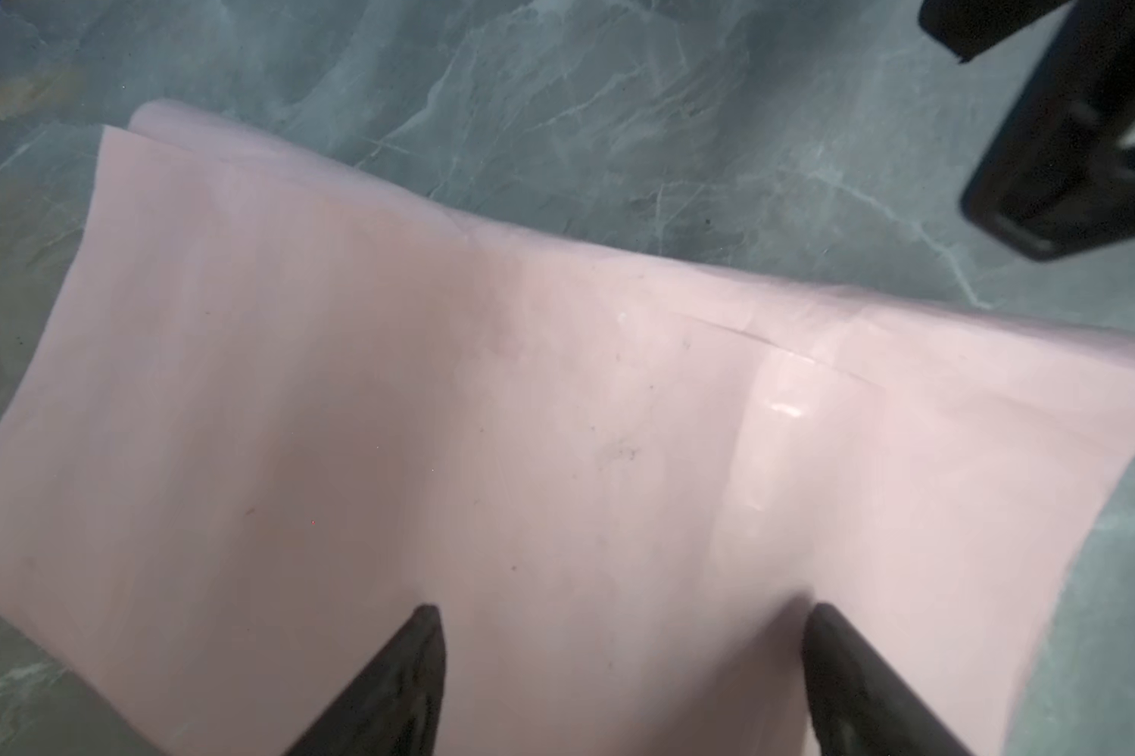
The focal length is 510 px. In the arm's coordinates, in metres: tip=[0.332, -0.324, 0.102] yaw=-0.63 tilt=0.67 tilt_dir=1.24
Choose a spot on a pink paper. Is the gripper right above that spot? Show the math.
Pink paper: pixel (358, 402)
Spot straight below the gripper: (628, 628)
Error right in the picture ≈ -0.062 m
Error up in the picture ≈ 0.043 m
Picture right, in the arm's axes = (cos(yaw), sin(yaw)) = (cos(-0.63), sin(-0.63)) = (0.808, -0.589)
Picture up, in the arm's axes = (-sin(yaw), cos(yaw)) = (0.589, 0.808)
Move = error right × picture right + error up × picture up = -0.062 × (0.808, -0.589) + 0.043 × (0.589, 0.808) = (-0.025, 0.071) m
Target = tip + move = (0.332, -0.324) + (-0.025, 0.071) = (0.307, -0.253) m
Length of the move = √((-0.025)² + 0.071²) = 0.075 m
Lined up (within 0.02 m)? 0.075 ≥ 0.02, so no
